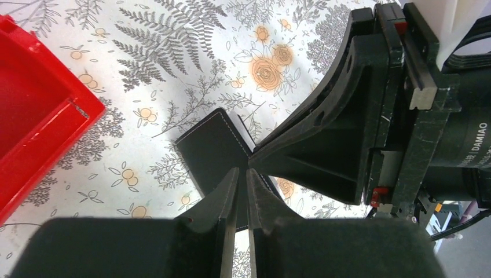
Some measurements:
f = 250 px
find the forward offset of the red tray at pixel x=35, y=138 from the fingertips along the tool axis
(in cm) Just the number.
2.6
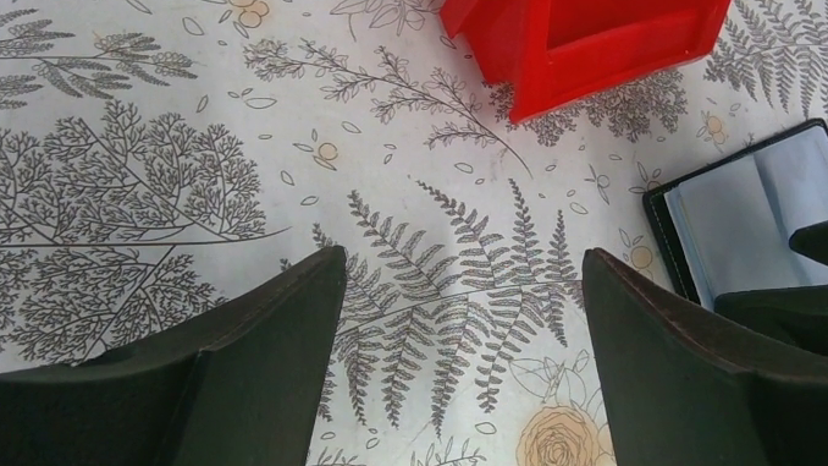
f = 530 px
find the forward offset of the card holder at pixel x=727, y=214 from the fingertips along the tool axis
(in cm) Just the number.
8.2
